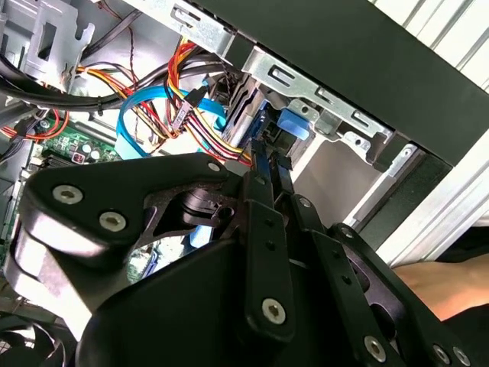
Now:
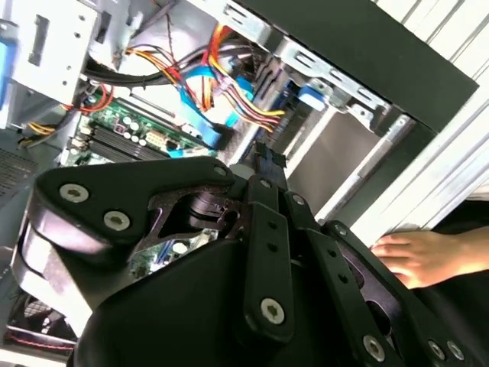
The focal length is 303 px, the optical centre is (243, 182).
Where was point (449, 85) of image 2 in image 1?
[466, 106]
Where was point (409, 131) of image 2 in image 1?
[416, 164]
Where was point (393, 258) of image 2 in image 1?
hidden
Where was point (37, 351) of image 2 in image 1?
out of view
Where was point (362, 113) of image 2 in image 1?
[357, 142]
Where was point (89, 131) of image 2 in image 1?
[40, 162]
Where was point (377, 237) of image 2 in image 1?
hidden
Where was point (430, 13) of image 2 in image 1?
[425, 27]
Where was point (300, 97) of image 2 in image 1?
[279, 123]
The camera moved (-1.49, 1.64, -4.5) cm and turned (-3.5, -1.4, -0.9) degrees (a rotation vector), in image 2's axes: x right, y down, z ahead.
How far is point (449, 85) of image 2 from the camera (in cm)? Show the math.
Same point in image 1: (466, 106)
Lens distortion: small
With the camera's turn undone = (466, 106) rotated by (3.5, 1.4, 0.9) degrees = (483, 88)
Shift in x = 483 - 449 = 34 px
Pixels from centre = 483 - 243 = 240 px
Depth = (focal length * move right - pixels from centre * move ahead) / shift = (303 * (-1.49) - 240 * (-4.5)) / 34 = (-451.47 - (-1080)) / 34 = 628.53 / 34 = 18.5 cm
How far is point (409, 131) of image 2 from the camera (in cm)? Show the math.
Same point in image 1: (416, 164)
Lens distortion: small
With the camera's turn undone = (416, 164) rotated by (3.5, 1.4, 0.9) degrees = (427, 148)
Shift in x = 427 - 409 = 18 px
Pixels from centre = 427 - 243 = 184 px
Depth = (focal length * move right - pixels from centre * move ahead) / shift = (303 * (-1.49) - 184 * (-4.5)) / 18 = (-451.47 - (-828)) / 18 = 376.53 / 18 = 20.9 cm
